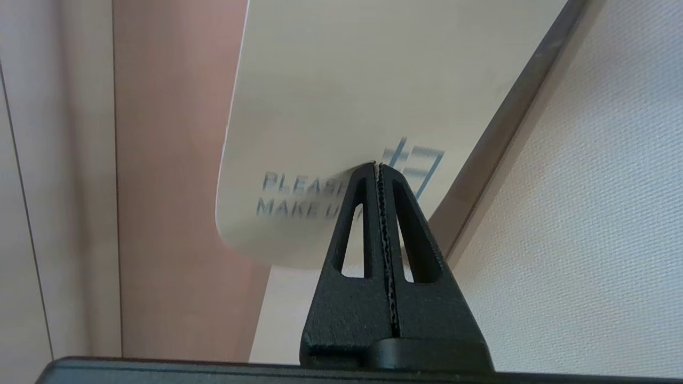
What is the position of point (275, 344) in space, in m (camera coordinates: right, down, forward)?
(-0.059, 0.131, 0.297)

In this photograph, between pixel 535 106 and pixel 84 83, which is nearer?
pixel 535 106

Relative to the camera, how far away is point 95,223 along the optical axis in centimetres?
46.2

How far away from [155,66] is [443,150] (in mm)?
351

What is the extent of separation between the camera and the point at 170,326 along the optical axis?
0.492m

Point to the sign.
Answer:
[347,80]

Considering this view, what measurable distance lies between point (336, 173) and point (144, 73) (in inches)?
13.56

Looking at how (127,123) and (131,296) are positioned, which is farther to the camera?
(131,296)

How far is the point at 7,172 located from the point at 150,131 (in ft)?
0.430

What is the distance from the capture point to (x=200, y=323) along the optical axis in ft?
1.448

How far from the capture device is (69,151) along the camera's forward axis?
0.385m

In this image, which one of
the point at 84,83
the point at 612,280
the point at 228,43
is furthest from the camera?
the point at 84,83

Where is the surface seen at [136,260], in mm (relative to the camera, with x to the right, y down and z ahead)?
(-303, 97, 500)

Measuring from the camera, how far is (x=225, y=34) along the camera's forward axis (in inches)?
11.57

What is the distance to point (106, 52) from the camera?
406mm

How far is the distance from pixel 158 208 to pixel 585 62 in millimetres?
447

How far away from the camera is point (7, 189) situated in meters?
0.327

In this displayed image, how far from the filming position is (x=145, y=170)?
1.386ft
